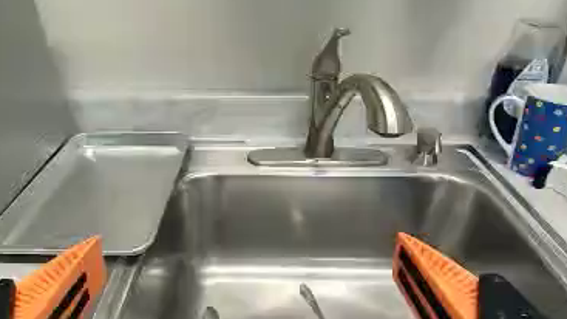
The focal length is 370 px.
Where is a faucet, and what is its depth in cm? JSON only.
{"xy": [388, 118], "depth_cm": 43.0}
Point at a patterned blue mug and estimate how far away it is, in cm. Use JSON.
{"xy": [552, 113], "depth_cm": 57.3}
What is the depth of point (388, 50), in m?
0.699
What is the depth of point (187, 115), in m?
0.745
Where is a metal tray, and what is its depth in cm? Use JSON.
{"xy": [105, 185], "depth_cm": 63.6}
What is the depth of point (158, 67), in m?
0.720
